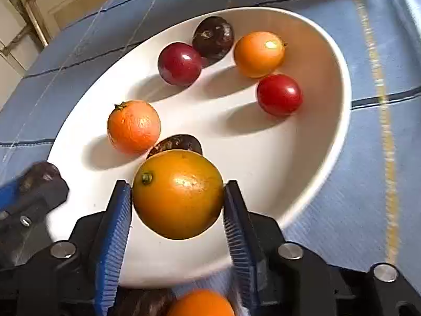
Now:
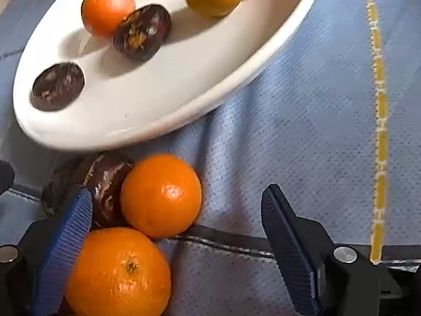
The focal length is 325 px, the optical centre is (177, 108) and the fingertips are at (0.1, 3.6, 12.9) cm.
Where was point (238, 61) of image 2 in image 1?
[269, 203]
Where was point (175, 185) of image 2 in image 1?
out of view
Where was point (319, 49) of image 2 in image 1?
[339, 182]
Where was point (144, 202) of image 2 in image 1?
out of view
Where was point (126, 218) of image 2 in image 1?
out of view
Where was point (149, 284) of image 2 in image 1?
out of view
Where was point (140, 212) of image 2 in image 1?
out of view
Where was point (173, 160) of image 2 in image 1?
[212, 294]
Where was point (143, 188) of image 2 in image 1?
out of view
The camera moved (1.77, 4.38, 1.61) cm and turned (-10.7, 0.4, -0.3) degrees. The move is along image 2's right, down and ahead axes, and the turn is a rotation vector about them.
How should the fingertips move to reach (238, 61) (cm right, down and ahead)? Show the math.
Match in image 1: (269, 203)
Lens distortion: small
Corrected for the turn = (269, 203) rotated by (10.7, -0.4, 0.3) degrees = (263, 140)
Parallax in y = 140 − 61 = 79 px
Pixels from centre = 140 − 108 = 32 px
Depth = (focal length × move down − pixels from centre × move ahead) / parallax = (325 × 4.38 − 32 × 1.61) / 79 = (1423.5 − 51.52) / 79 = 1371.98 / 79 = 17.4 cm
Right of the camera = (x − centre x) × depth / focal length = (238 − 177) × 17.4 / 325 = 3.3 cm
Down from the camera = (y − centre y) × depth / focal length = (61 − 108) × 17.4 / 325 = -2.5 cm
From the fingertips = (right, down, depth) − fingertips = (3.3, -2.5, 17.4) − (0.1, 3.6, 12.9) = (3.2, -6.1, 4.5) cm
Would the fingertips close on that exact spot? no
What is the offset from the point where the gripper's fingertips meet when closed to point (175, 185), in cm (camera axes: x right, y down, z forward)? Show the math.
Match in image 1: out of view, so can't triangulate
Depth ≈ 13.0 cm
Right of the camera = (x − centre x) × depth / focal length = (175 − 177) × 13.0 / 325 = -0.1 cm
Down from the camera = (y − centre y) × depth / focal length = (185 − 108) × 13.0 / 325 = 3.1 cm
From the fingertips = (right, down, depth) − fingertips = (-0.1, 3.1, 13.0) − (0.1, 3.6, 12.9) = (-0.2, -0.5, 0.1) cm
Would the fingertips close on that exact spot? yes
